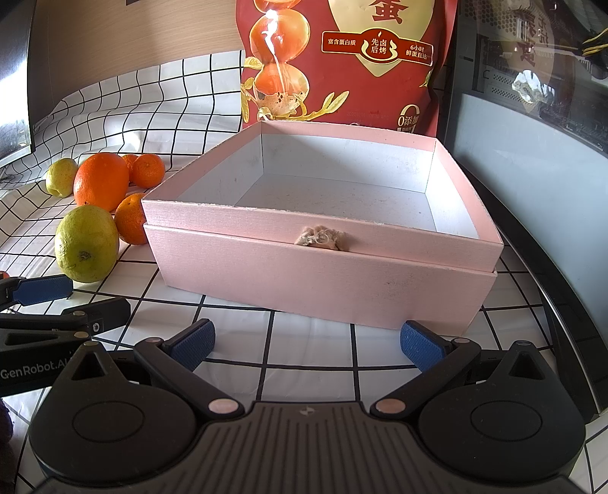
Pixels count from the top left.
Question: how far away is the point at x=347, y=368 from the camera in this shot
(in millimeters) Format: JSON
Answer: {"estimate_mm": 138}

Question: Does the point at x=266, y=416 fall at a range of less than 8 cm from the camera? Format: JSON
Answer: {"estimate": true}

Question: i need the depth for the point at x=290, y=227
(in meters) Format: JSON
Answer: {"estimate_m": 0.130}

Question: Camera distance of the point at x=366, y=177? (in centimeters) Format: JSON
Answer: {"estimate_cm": 29.6}

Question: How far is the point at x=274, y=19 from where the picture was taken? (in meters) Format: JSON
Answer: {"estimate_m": 0.235}

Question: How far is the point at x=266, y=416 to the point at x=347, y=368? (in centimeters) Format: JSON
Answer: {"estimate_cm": 9.3}

